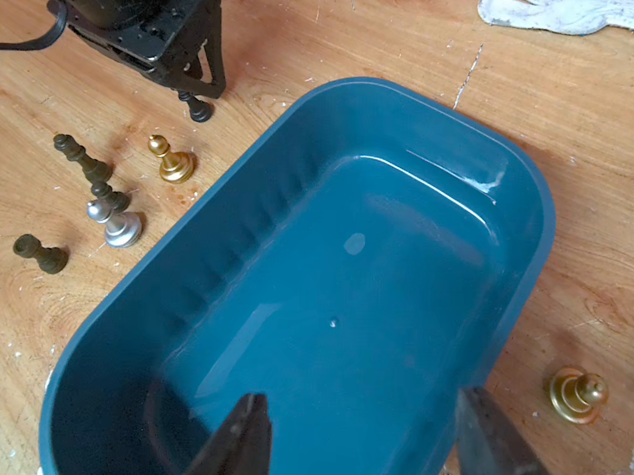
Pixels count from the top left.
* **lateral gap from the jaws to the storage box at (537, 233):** right by 0.086 m
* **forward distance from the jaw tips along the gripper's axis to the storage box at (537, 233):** 0.110 m
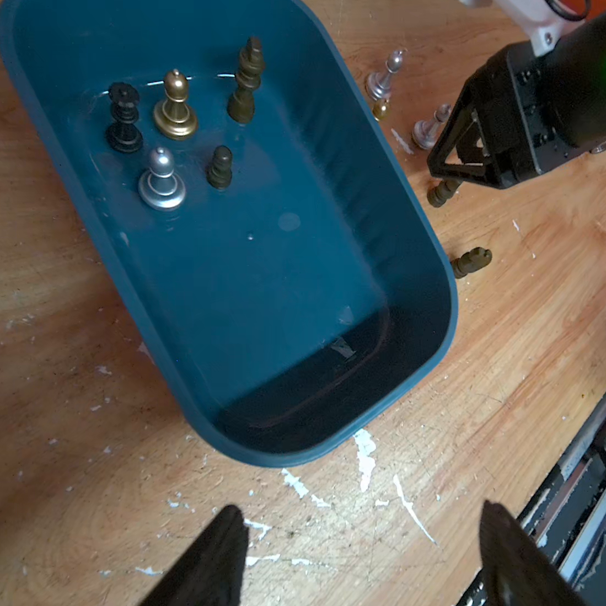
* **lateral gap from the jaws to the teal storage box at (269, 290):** left by 0.058 m
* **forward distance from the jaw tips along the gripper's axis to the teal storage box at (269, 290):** 0.159 m
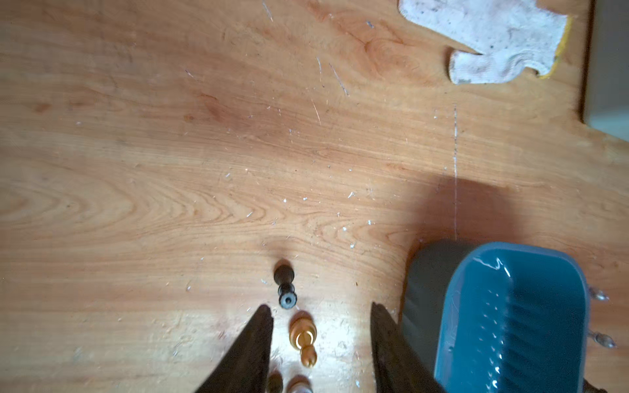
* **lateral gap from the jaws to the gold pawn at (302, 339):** left by 0.014 m
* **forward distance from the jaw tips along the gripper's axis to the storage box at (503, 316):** 0.105 m
